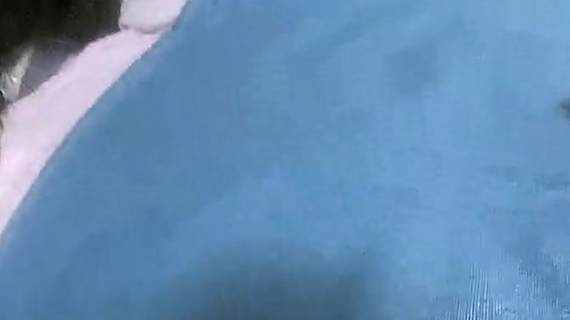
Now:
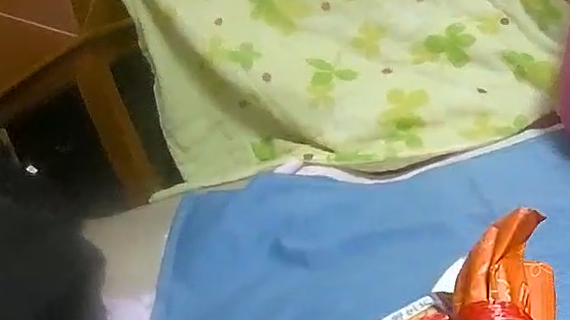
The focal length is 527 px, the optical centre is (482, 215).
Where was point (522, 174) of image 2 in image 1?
out of view
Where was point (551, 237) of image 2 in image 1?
out of view
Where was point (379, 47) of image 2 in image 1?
out of view
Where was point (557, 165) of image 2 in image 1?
out of view
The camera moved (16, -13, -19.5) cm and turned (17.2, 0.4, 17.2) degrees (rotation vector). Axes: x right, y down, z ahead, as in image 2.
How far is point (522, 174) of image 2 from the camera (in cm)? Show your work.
Match in image 1: out of view, so can't triangulate
Estimated depth ~ 77.3 cm
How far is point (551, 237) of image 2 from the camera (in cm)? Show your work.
Match in image 1: out of view, so can't triangulate
Estimated depth ~ 60.7 cm
